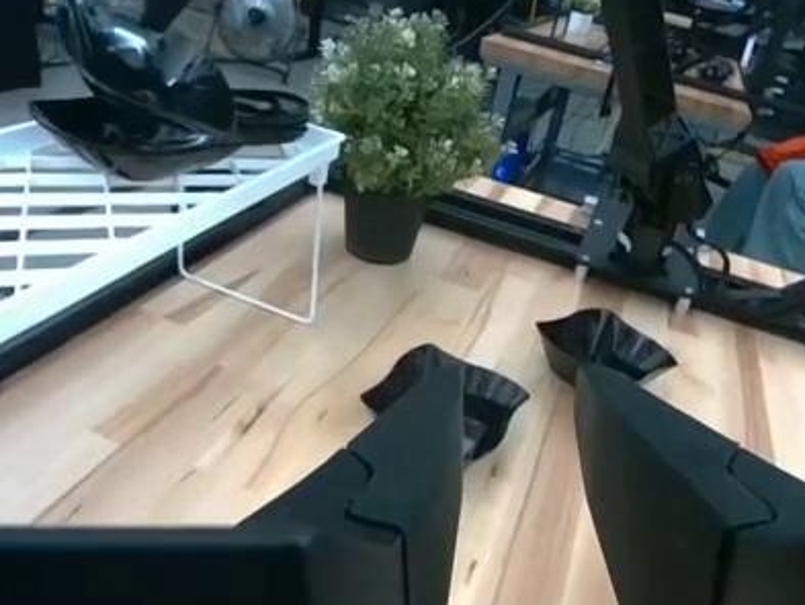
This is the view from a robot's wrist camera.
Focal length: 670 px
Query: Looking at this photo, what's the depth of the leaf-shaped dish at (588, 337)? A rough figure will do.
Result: 0.54 meters, roughly.
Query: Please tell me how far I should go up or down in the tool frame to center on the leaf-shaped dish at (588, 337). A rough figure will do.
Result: The gripper should go 0.17 meters down.
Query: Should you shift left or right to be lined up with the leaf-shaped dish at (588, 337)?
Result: The leaf-shaped dish at (588, 337)? right.
